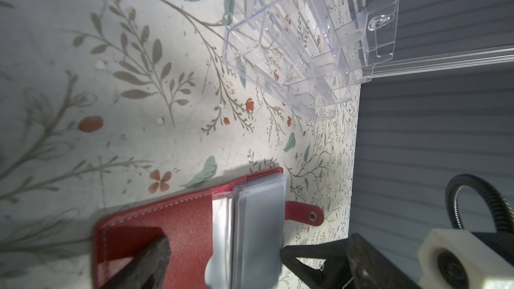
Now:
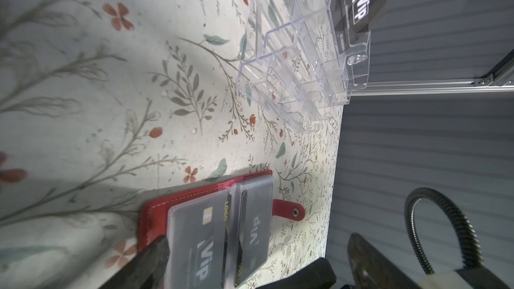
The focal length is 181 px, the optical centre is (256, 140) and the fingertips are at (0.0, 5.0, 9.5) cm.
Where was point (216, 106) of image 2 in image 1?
[193, 86]
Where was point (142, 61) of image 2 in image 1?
[48, 11]
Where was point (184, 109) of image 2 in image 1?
[140, 90]
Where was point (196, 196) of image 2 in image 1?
[175, 207]
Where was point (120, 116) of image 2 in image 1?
[12, 98]
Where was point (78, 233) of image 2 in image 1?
out of view
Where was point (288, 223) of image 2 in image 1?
[304, 225]
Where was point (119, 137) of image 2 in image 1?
[13, 134]
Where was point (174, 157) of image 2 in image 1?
[129, 159]
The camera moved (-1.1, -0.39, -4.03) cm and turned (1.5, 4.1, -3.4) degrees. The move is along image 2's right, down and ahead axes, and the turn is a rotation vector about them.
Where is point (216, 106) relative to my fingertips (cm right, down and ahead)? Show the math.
Same point in image 1: (193, 86)
Lens distortion: small
Without the rotation = (193, 86) rotated by (-1.5, -4.1, 3.4) degrees = (182, 86)
Parallax in x = 182 - 216 = -34 px
Pixels from centre = 182 - 256 = -74 px
Depth = (focal length * move right - pixels from centre * move ahead) / parallax = (181 * (-1.1) - (-74) * (-4.03)) / (-34) = (-199.1 - 298.22) / (-34) = -497.32 / (-34) = 14.6 cm
Right of the camera ≈ -3.3 cm
Down from the camera ≈ -2.6 cm
From the fingertips = (right, down, depth) - fingertips = (-3.3, -2.6, 14.6) - (0.0, 5.0, 9.5) = (-3.3, -7.6, 5.1) cm
Is that point where the fingertips would close? no
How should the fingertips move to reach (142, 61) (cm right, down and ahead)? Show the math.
Same point in image 1: (48, 11)
Lens distortion: small
Without the rotation = (48, 11) rotated by (-1.5, -4.1, 3.4) degrees = (29, -6)
Parallax in x = 29 - 142 = -113 px
Pixels from centre = 29 - 256 = -227 px
Depth = (focal length * move right - pixels from centre * move ahead) / parallax = (181 * (-1.1) - (-227) * (-4.03)) / (-113) = (-199.1 - 914.81) / (-113) = -1113.91 / (-113) = 9.9 cm
Right of the camera ≈ -6.3 cm
Down from the camera ≈ -4.0 cm
From the fingertips = (right, down, depth) - fingertips = (-6.3, -4.0, 9.9) - (0.0, 5.0, 9.5) = (-6.3, -9.0, 0.4) cm
Is that point where the fingertips would close? no
